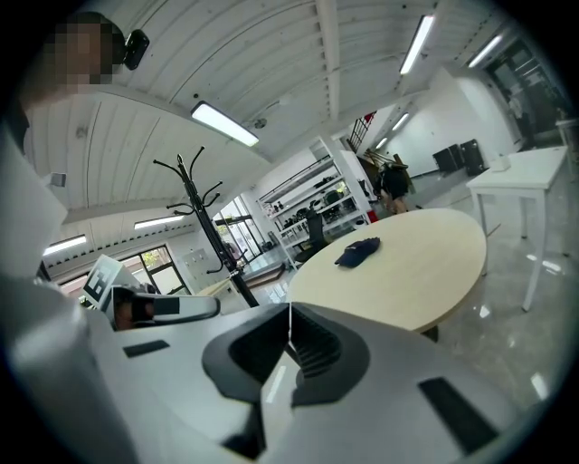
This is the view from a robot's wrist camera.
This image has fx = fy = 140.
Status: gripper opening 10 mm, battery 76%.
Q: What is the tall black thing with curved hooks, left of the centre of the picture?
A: It is a coat rack.
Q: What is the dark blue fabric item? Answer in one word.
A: Cap
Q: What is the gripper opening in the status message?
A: 10 mm
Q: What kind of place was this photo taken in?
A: It is a bright indoor workspace with a white ceiling, strip lights and a shiny floor.
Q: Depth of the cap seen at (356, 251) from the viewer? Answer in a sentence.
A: Relative to the camera, the cap seen at (356, 251) sits at a depth of 0.6 m.
